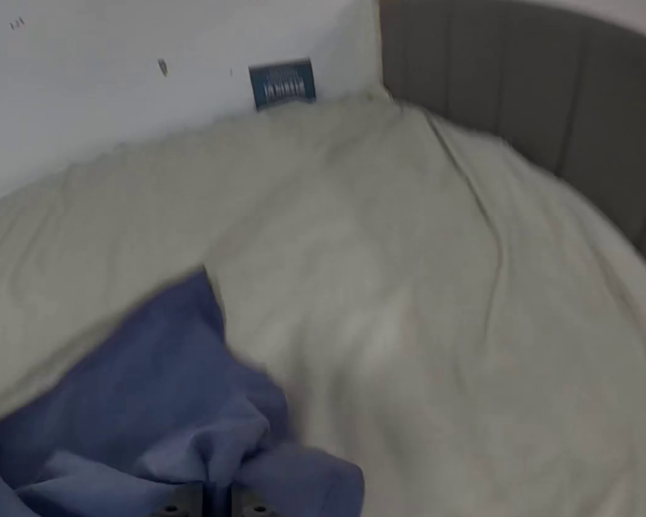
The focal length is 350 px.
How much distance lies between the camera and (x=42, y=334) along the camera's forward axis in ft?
0.946

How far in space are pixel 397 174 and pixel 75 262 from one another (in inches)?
18.14

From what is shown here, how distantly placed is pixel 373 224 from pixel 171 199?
0.298 meters

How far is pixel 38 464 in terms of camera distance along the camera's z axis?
0.176 metres

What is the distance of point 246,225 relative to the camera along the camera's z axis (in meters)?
0.415

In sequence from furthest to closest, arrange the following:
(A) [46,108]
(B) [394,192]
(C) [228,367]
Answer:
(A) [46,108] → (B) [394,192] → (C) [228,367]

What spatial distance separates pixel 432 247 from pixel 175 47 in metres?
0.840

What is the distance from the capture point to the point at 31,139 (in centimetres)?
74.5

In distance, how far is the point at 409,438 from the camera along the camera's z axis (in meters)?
0.224

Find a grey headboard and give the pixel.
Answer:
[595, 118]

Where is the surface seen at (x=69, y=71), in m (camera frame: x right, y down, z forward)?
(-0.616, -0.553, 0.704)

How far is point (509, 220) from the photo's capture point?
40.7 cm

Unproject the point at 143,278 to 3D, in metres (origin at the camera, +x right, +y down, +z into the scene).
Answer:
(-0.195, 0.017, 0.350)

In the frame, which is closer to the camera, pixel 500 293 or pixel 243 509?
pixel 243 509

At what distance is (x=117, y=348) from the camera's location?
0.868 ft

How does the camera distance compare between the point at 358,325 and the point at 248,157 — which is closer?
the point at 358,325

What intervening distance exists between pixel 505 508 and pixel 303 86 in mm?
1036

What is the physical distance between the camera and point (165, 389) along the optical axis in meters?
0.237
